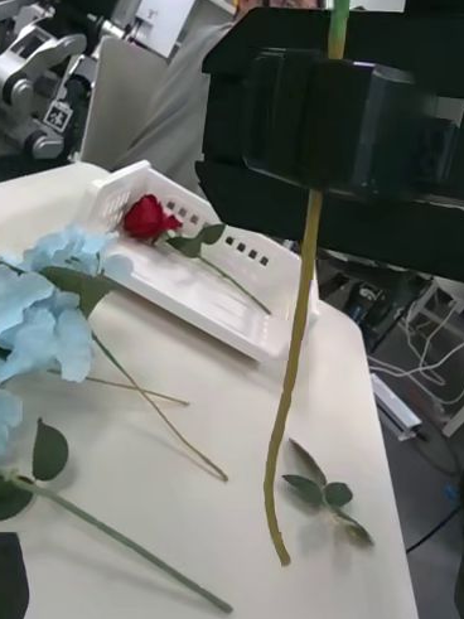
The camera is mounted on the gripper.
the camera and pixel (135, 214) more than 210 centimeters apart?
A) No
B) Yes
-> A
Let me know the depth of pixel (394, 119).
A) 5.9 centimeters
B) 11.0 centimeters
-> B
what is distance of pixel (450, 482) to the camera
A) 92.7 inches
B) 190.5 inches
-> A
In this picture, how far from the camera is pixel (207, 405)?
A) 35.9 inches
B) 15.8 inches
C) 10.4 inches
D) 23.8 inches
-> D
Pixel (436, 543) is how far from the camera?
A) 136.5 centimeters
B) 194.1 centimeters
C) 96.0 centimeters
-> B
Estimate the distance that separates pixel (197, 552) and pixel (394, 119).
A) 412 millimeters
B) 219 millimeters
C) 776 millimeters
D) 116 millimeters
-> A
